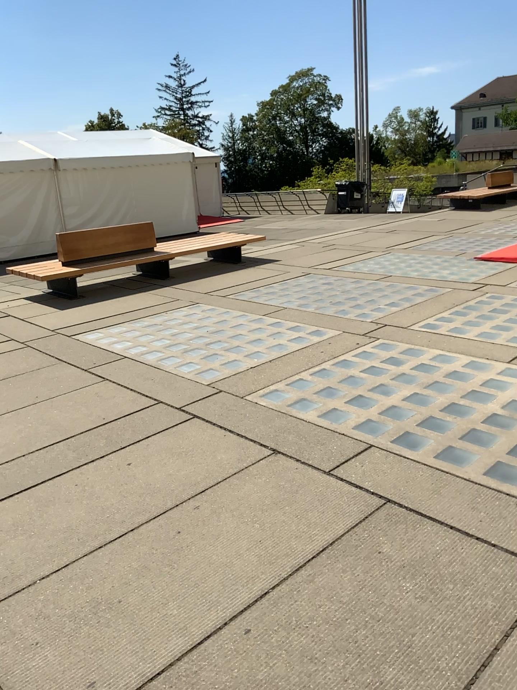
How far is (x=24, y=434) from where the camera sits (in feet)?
11.9

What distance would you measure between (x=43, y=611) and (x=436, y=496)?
1731 millimetres

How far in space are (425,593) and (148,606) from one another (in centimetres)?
103

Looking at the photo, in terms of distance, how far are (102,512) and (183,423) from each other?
3.24ft

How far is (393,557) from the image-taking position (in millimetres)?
2307

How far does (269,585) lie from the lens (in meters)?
2.20

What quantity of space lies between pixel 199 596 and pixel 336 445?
1.28 metres

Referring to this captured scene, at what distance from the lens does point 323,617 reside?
2025 mm

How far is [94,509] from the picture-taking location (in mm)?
2785

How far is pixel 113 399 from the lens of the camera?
4.14 metres

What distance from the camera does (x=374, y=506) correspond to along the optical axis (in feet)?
8.68

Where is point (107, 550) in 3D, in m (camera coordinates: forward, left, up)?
(2.48, 0.65, -0.92)

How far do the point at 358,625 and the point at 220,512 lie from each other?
0.90 metres

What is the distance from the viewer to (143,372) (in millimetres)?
4602

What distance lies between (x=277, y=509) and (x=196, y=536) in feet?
1.31

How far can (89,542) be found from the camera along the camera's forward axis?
8.35 ft

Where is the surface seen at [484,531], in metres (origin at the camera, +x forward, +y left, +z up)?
(2.41, -0.96, -0.81)

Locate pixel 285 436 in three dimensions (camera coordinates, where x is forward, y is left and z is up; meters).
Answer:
(3.35, -0.16, -0.58)
